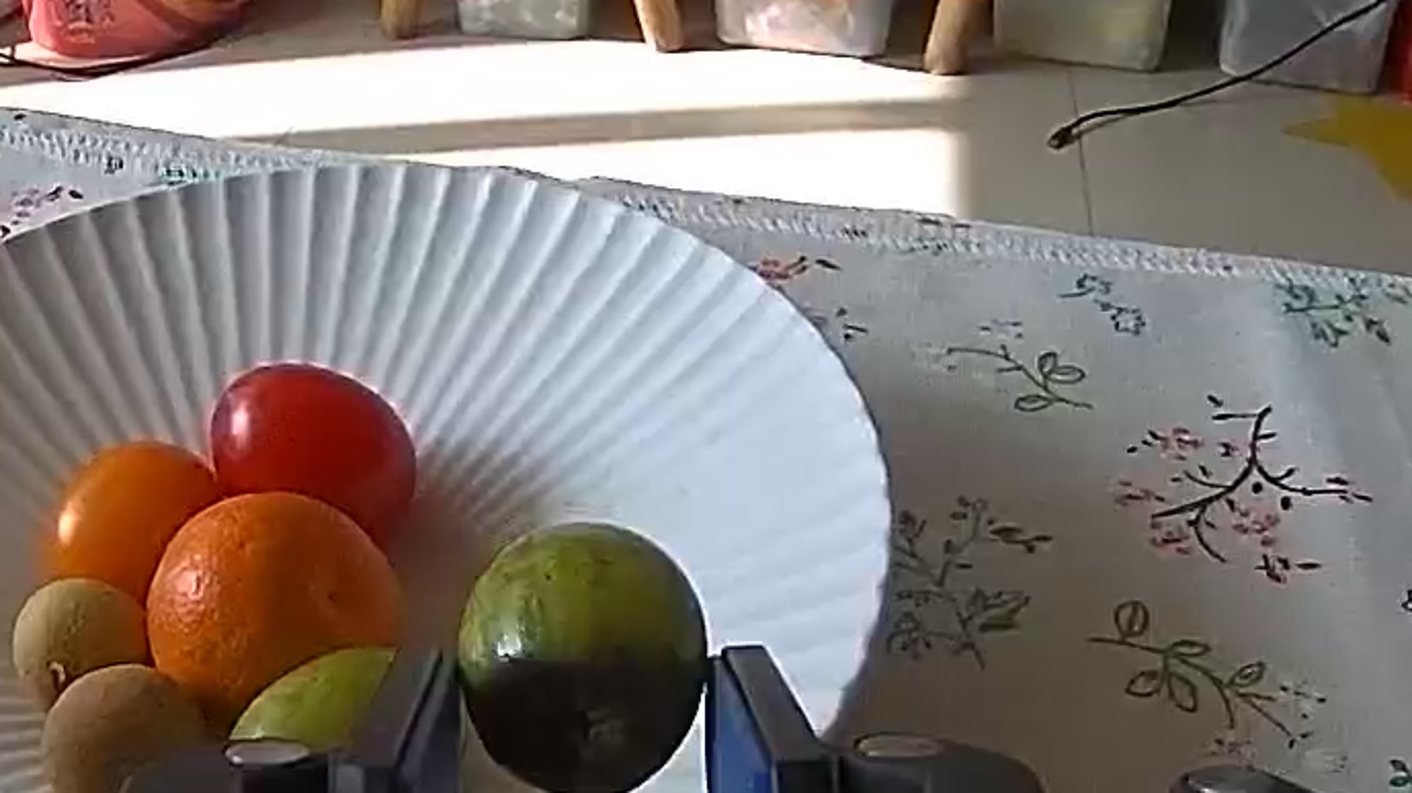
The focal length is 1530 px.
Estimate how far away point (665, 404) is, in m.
0.272
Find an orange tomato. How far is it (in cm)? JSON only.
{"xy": [117, 513], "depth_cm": 24.9}
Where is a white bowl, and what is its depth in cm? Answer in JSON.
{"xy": [562, 347], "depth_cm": 28.8}
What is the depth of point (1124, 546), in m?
0.281
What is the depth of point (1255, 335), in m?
0.333
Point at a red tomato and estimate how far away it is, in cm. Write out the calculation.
Location: (310, 429)
Edges: (214, 411), (414, 473)
Size in pixels = √((414 - 214)² + (473 - 411)²) = 209 px
Physical size ≈ 3.6 cm
Depth = focal length × physical size / size in pixels = 1530 × 3.6 / 209 = 26.4 cm
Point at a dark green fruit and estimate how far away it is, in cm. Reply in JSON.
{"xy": [585, 623], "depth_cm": 13.5}
